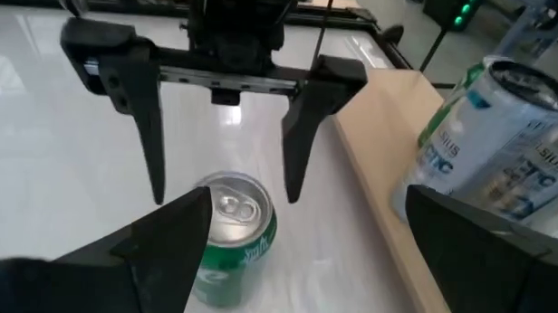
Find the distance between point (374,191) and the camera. 31.3 centimeters
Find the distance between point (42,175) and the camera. 31.2 centimeters
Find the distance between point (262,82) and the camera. 18.7 centimeters
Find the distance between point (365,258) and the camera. 31.3 centimeters
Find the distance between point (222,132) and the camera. 39.7 centimeters
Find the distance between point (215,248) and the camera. 17.2 centimeters
